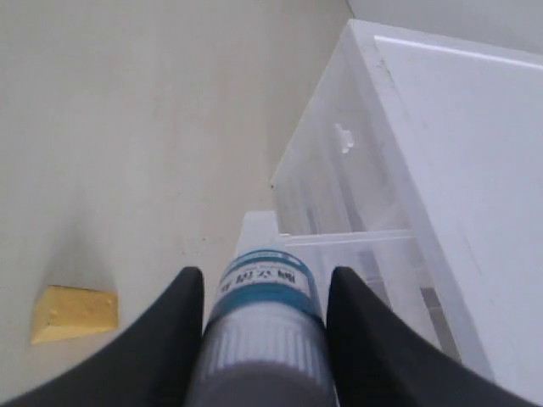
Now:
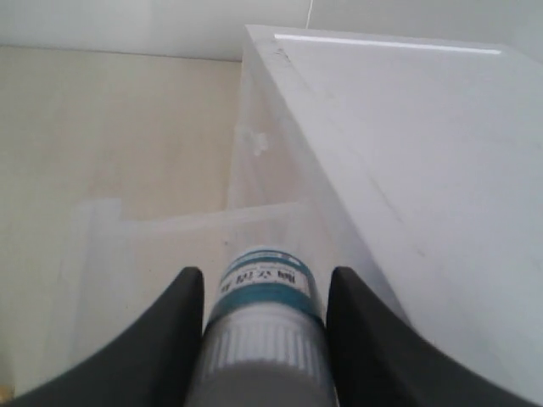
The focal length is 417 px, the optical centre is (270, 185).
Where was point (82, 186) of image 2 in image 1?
[148, 109]
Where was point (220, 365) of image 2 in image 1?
moved
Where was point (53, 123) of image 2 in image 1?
[111, 32]
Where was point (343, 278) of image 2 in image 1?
on the gripper
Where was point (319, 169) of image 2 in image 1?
[424, 212]
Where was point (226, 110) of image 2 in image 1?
[271, 36]
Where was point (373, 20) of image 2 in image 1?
out of view
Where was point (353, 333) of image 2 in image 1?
on the gripper
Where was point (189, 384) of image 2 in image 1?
on the gripper
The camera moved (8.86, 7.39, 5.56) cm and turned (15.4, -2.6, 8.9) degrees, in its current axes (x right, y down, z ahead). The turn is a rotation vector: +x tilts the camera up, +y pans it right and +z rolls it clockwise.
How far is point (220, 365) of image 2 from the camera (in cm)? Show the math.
In image 1: it moved, so can't triangulate
Estimated depth ≈ 8.5 cm
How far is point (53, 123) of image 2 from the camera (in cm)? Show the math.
In image 1: (111, 32)
Lens distortion: small
Corrected for the turn = (111, 32) rotated by (-15.4, 2.6, -8.9) degrees = (128, 174)
Parallax in x = 128 - 53 = 75 px
Pixels from centre = 128 - 270 = -142 px
Depth = (focal length · move right - pixels from centre · move ahead) / parallax = (417 · 8.86 - (-142) · 5.56) / 75 = (3694.62 - (-789.52)) / 75 = 4484.14 / 75 = 59.8 cm
